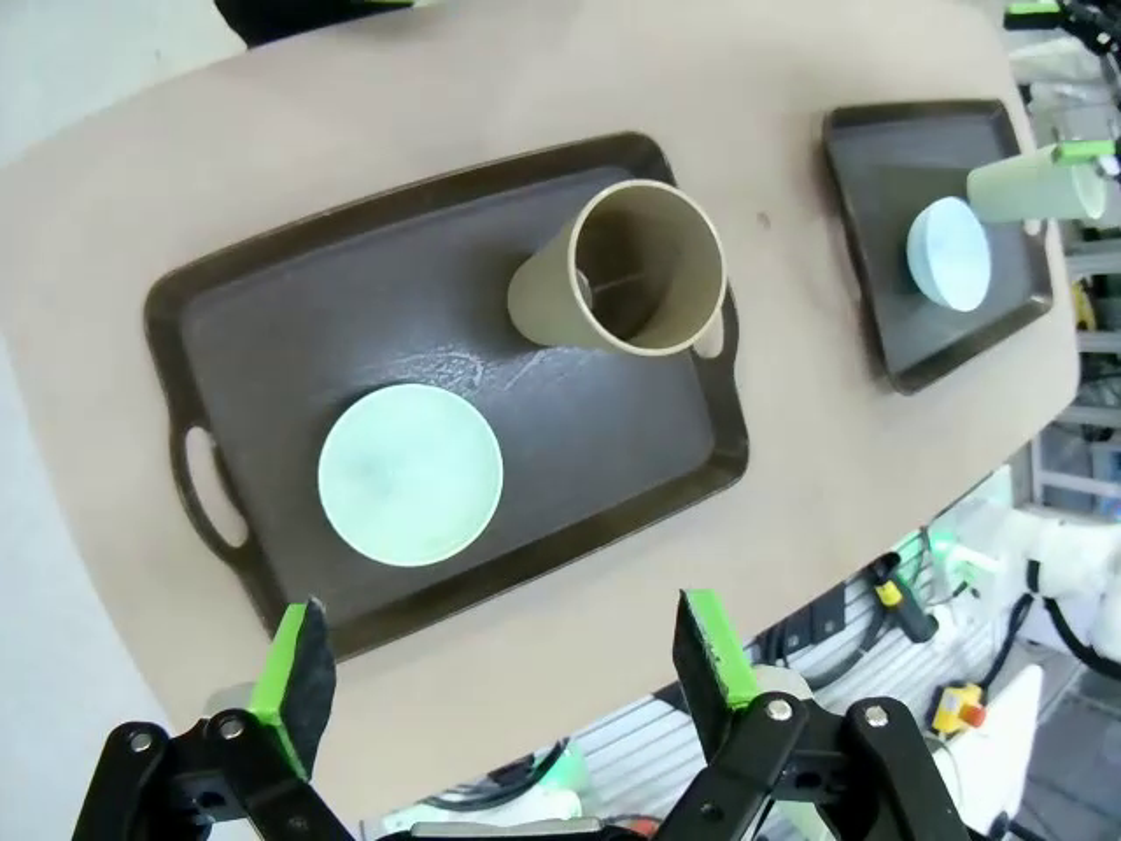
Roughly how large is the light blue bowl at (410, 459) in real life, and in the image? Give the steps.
True size ≈ 11.6 cm
Edge pixels: (410, 384), (410, 566)
Apparent size = 566 − 384 = 182 px
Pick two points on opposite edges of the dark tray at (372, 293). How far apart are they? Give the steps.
True size ≈ 28.9 cm
Edge pixels: (375, 196), (528, 579)
Apparent size = √((528 − 375)² + (579 − 196)²) = 412 px
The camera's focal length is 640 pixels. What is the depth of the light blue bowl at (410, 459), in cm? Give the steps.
Distance from the camera = focal length × true size / apparent size = 640 × 11.6 / 182 = 40.8 cm
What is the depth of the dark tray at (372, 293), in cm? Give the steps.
Distance from the camera = focal length × true size / apparent size = 640 × 28.9 / 412 = 44.9 cm
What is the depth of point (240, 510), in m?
0.408
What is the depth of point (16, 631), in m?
0.997
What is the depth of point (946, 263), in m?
0.518
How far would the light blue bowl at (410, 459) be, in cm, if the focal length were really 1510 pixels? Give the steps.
Distance from the camera = focal length × true size / apparent size = 1510 × 11.6 / 182 = 96.2 cm
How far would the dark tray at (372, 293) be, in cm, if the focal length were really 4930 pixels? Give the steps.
Distance from the camera = focal length × true size / apparent size = 4930 × 28.9 / 412 = 345.8 cm
